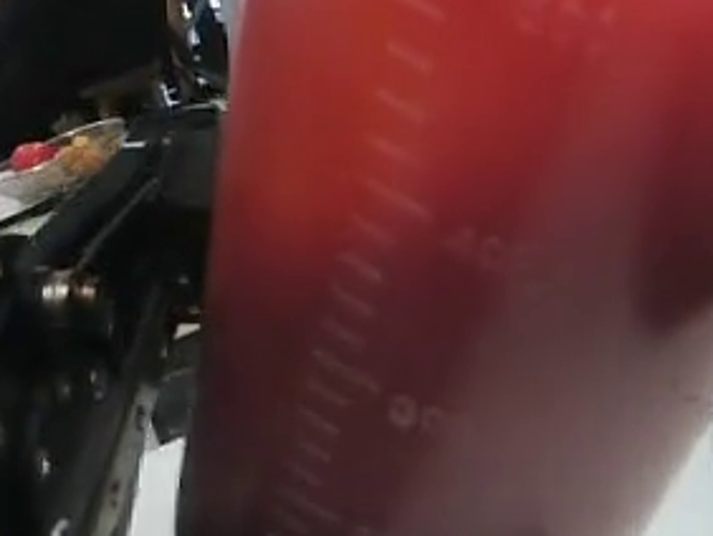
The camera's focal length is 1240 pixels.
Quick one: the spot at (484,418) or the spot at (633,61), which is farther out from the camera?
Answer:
spot at (484,418)
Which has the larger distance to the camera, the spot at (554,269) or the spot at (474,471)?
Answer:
spot at (474,471)
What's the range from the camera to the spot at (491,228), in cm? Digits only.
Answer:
11.1
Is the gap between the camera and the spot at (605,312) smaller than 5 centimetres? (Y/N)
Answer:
N
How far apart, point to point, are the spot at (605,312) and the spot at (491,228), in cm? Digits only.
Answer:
1.6
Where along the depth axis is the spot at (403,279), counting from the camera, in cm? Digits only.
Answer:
11.9
